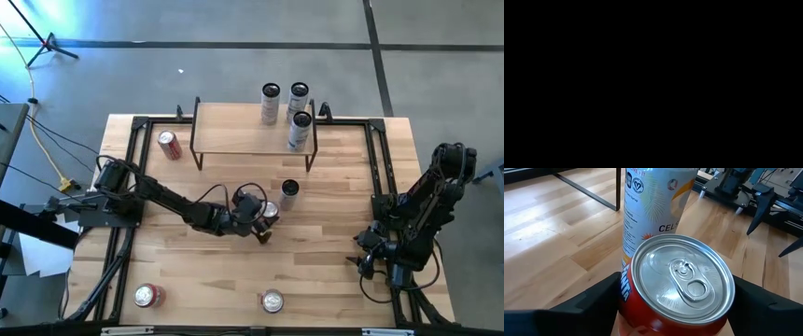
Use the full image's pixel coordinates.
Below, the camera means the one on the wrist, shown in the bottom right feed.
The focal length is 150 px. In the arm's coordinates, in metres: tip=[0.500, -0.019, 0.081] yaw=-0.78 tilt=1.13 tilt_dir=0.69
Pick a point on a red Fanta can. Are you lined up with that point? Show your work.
Red Fanta can: pixel (676, 285)
Spot straight below the gripper: (668, 279)
Offset right in the picture ≈ -0.004 m
Offset up in the picture ≈ -0.019 m
Picture right, in the arm's axes = (cos(yaw), sin(yaw)) = (cos(-0.78), sin(-0.78)) = (0.711, -0.703)
Picture up, in the arm's axes = (-sin(yaw), cos(yaw)) = (0.703, 0.711)
Move = offset right · picture right + offset up · picture up = -0.004 · (0.711, -0.703) + (-0.019) · (0.703, 0.711) = (-0.016, -0.011) m
Target = tip + move = (0.500, -0.019) + (-0.016, -0.011) = (0.484, -0.030) m
Distance to move = √((-0.016)² + (-0.011)²) = 0.019 m
Lined up (within 0.02 m)? 0.019 < 0.02, so yes
